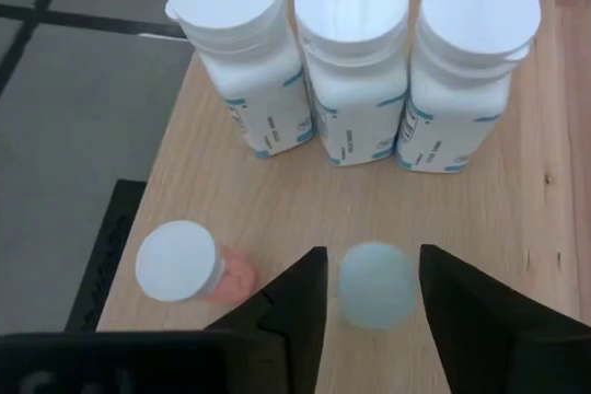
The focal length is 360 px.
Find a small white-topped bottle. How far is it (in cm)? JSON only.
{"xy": [239, 32], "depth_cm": 12.2}
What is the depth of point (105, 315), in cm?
16.6
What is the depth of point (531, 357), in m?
0.053
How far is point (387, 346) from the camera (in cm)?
15.9
